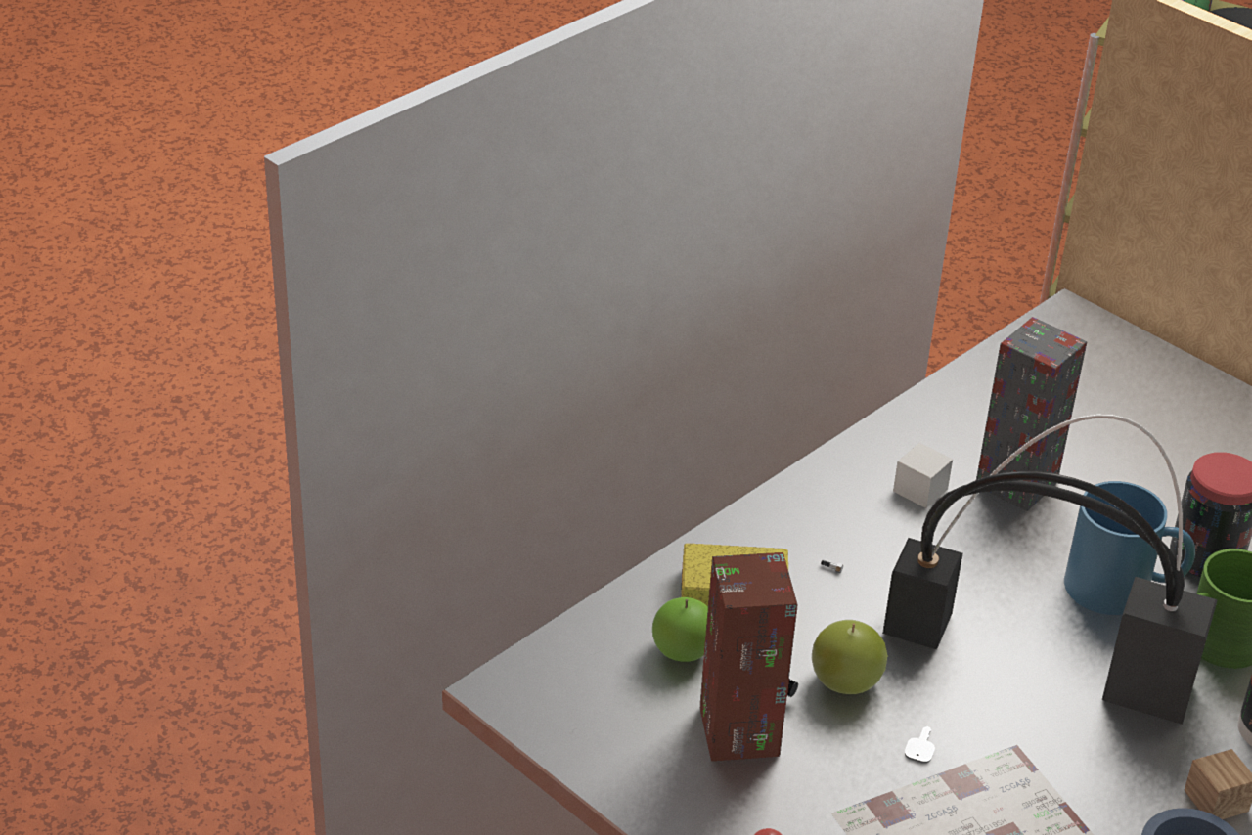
distance from camera to the box located at (x=747, y=655) ... 2.00 m.
the mug located at (x=1117, y=550) z distance from camera ... 2.21 m.
the key located at (x=920, y=748) distance from viewpoint ... 2.10 m.
the point at (x=1008, y=473) camera depth ... 2.01 m.
the point at (x=916, y=820) depth value ... 2.03 m.
viewer distance to the point at (x=1010, y=389) ... 2.32 m.
farther from viewpoint the point at (x=1051, y=803) vs the point at (x=547, y=592) ... The point at (x=547, y=592).
the point at (x=1188, y=566) distance to camera ... 2.25 m.
